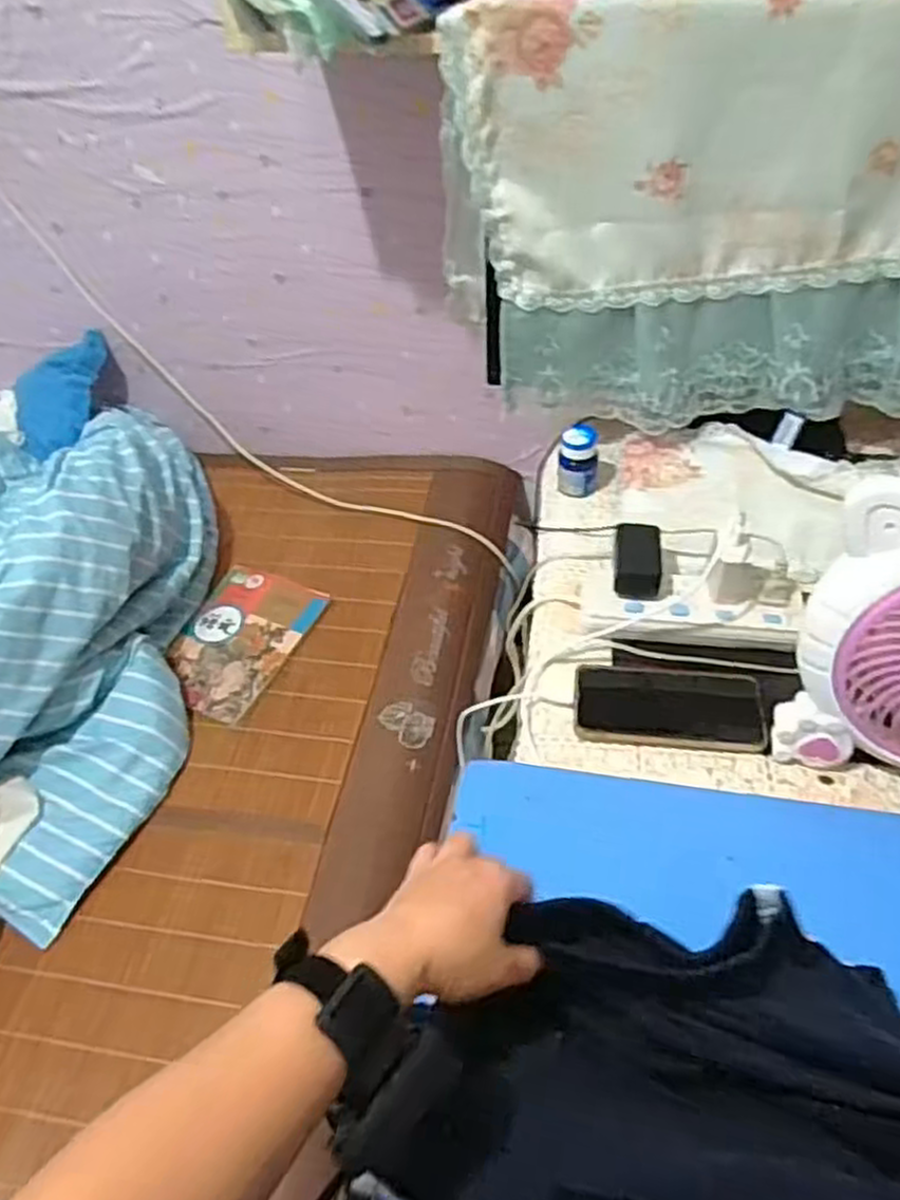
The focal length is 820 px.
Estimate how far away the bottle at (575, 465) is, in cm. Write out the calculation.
Opposite edges: (578, 424), (577, 498)
Physical size ~ 8.4 cm
Size in pixels = sqrt((578 - 577)**2 + (498 - 424)**2) = 74 px
Distance from the camera = focal length * physical size / size in pixels = 820 * 8.4 / 74 = 93.1 cm
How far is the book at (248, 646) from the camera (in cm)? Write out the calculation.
Opposite edges: (290, 580), (190, 710)
Physical size ~ 24.5 cm
Size in pixels = sqrt((290 - 190)**2 + (710 - 580)**2) = 164 px
Distance from the camera = focal length * physical size / size in pixels = 820 * 24.5 / 164 = 122.5 cm
